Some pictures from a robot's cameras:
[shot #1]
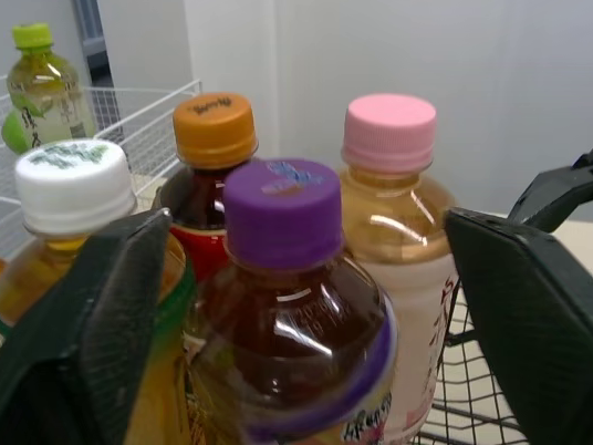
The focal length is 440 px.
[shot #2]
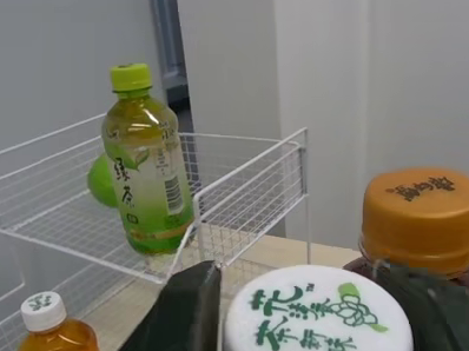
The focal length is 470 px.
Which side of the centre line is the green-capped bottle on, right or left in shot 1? left
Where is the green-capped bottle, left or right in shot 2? left
